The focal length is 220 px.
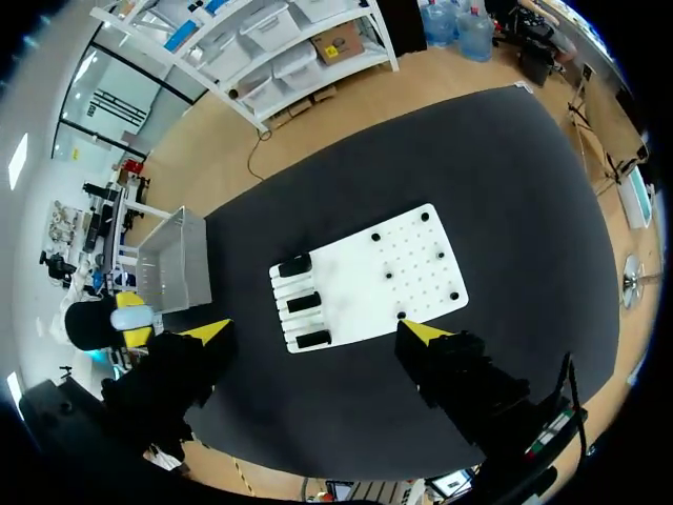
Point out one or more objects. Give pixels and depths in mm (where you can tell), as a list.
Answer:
- grey box (174, 263): 569 mm
- board (346, 280): 334 mm
- case (128, 312)

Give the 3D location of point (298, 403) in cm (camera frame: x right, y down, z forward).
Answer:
(-4.6, 28.9, 33.1)

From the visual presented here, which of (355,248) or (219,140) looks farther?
(219,140)

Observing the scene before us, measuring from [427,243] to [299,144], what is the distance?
53.73 inches

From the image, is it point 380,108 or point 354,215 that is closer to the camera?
point 354,215

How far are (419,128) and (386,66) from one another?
151.1 cm

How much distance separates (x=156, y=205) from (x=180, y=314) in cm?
265.2

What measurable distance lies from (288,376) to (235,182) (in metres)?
1.62

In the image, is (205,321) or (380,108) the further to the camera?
(380,108)

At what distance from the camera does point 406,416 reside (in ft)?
0.84

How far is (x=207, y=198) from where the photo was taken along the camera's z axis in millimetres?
1770

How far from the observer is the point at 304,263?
338 mm

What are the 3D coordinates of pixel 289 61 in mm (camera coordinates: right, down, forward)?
(-225, -1226, 1093)

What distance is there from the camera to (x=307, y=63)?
3.458 ft

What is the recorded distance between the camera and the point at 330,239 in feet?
1.20

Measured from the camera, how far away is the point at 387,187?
0.34 meters

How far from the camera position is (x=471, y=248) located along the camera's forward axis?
270mm

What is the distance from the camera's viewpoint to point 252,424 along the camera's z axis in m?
0.36
